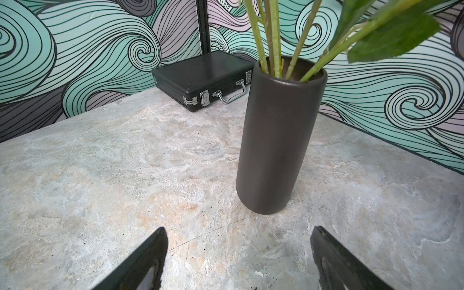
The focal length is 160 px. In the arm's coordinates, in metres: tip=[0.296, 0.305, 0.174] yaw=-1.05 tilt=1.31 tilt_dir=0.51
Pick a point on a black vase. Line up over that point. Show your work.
Black vase: at (284, 103)
Where the gripper would land: below the picture
Error right in the picture ≈ 0.042 m
Error up in the picture ≈ 0.100 m
Picture right, in the arm's axes = (cos(yaw), sin(yaw)) = (cos(-1.05), sin(-1.05)) = (0.498, -0.867)
Picture up, in the arm's axes = (-sin(yaw), cos(yaw)) = (0.867, 0.498)
Move = error right · picture right + error up · picture up = 0.042 · (0.498, -0.867) + 0.100 · (0.867, 0.498) = (0.108, 0.013) m
Target = tip + move = (0.296, 0.305) + (0.108, 0.013) = (0.404, 0.318) m
Length of the move = √(0.108² + 0.013²) = 0.109 m
Lined up already (within 0.02 m)? 0.109 ≥ 0.02, so no
